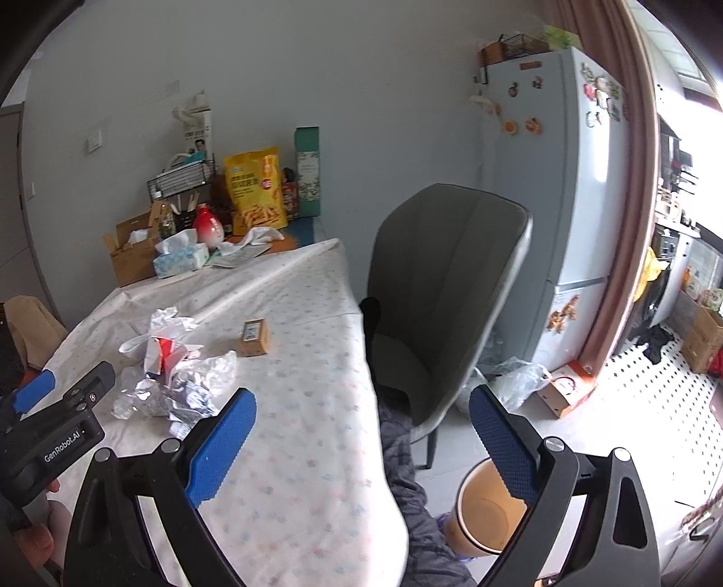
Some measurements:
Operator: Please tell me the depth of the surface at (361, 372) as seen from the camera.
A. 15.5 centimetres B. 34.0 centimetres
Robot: B.
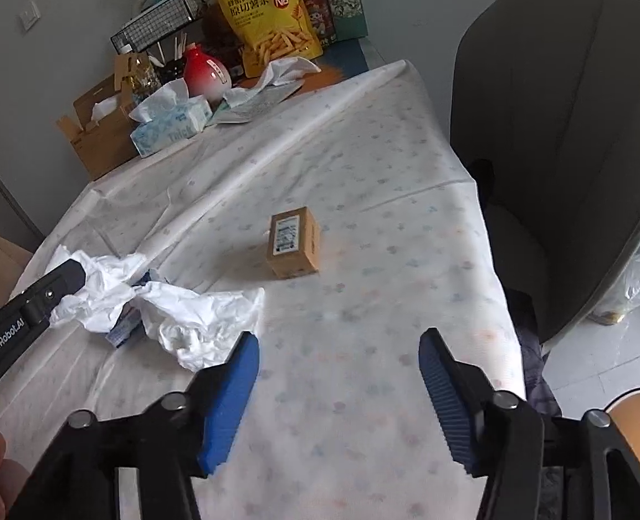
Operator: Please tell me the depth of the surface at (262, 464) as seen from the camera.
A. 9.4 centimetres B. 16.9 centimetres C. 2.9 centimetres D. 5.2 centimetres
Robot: B.
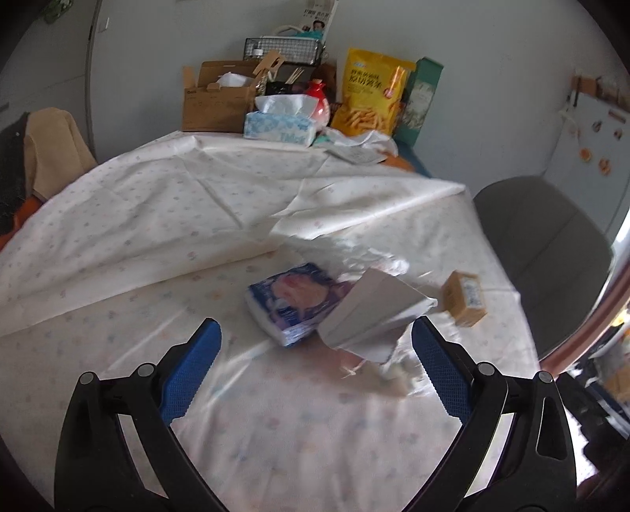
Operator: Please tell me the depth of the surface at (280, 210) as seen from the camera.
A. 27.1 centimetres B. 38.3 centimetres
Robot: A.
